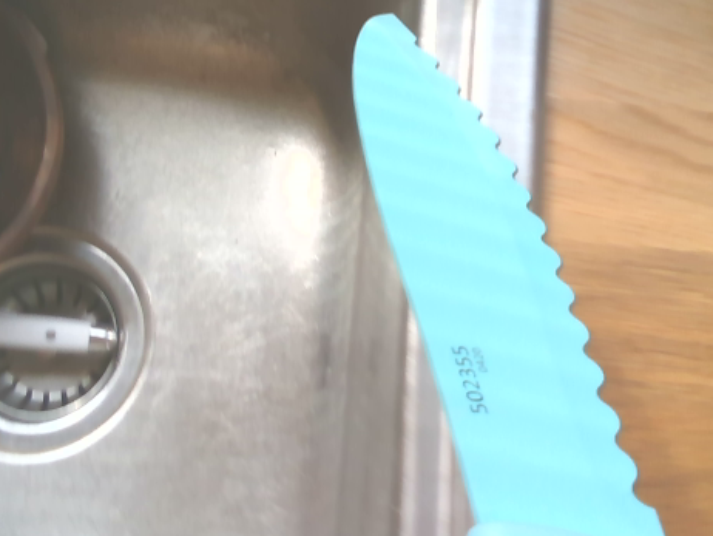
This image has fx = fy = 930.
Operator: Q: distance between the spot at pixel (406,329) and the spot at pixel (116,192), in inches? Answer in a sentence.
Robot: In the real scene, the spot at pixel (406,329) and the spot at pixel (116,192) are separated by 9.6 inches, point to point.
Operator: which one is more distant the spot at pixel (53,254) or the spot at pixel (406,329)
Answer in a sentence.
Robot: Of the spot at pixel (53,254) and the spot at pixel (406,329), the one with the larger depth is the spot at pixel (53,254).
Operator: What's the depth to the spot at pixel (116,524), in inches? Answer in a sentence.
Robot: The camera sees the spot at pixel (116,524) at a depth of 18.4 inches.
Operator: What distance is the spot at pixel (111,40) from the camera at, in inches? Answer in a sentence.
Robot: The camera is separated from the spot at pixel (111,40) by 19.7 inches.
Operator: Quick one: depth of the spot at pixel (116,192), in inches? Answer in a sentence.
Robot: The camera is separated from the spot at pixel (116,192) by 19.4 inches.
Operator: The spot at pixel (53,254) is how far from the spot at pixel (221,530), in inches? Answer in a sentence.
Robot: The distance of the spot at pixel (221,530) from the spot at pixel (53,254) is about 6.5 inches.
